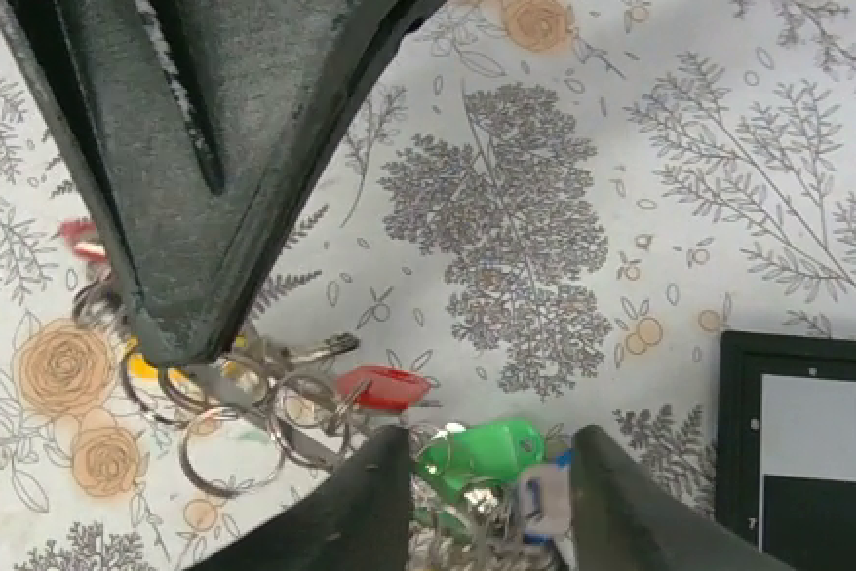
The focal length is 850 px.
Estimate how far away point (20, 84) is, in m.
0.35
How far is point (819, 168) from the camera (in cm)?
34.5
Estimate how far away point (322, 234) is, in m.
0.34
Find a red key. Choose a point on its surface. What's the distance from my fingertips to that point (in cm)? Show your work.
Where the fingertips would meet: pixel (488, 444), depth ≈ 14.9 cm
Red key: pixel (396, 388), depth ≈ 32.1 cm
Ahead = object depth - fingertip depth = 32.1 - 14.9 = 17.2 cm
Right of the fingertips ≈ -3.6 cm
Down from the fingertips ≈ 0.0 cm
Total distance = sqrt(ahead^2 + right^2 + down^2) = sqrt(17.2^2 + (-3.6)^2 + 0.0^2) = 17.6 cm
